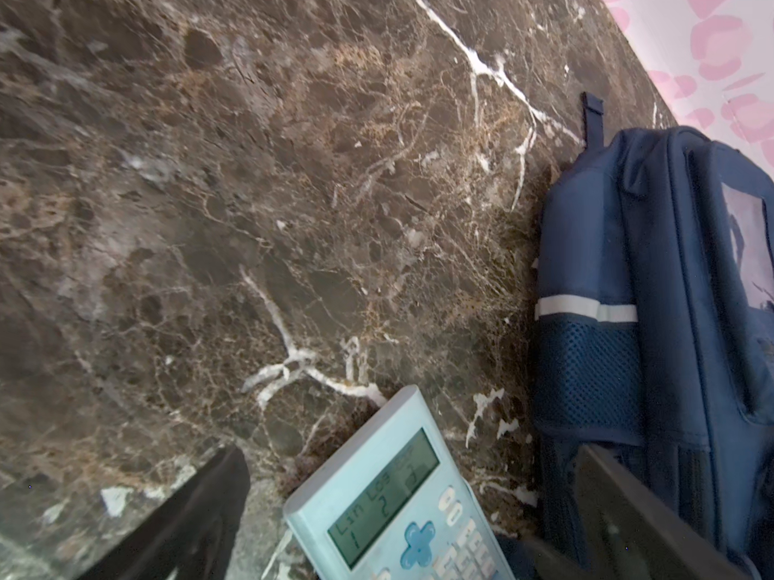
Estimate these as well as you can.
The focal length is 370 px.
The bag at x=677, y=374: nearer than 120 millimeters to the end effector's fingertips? Nope.
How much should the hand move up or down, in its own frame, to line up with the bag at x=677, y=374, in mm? Down by 61 millimeters.
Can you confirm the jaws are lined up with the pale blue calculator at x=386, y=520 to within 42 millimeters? Nope.
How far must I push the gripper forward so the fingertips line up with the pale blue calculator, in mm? Roughly 41 millimeters.
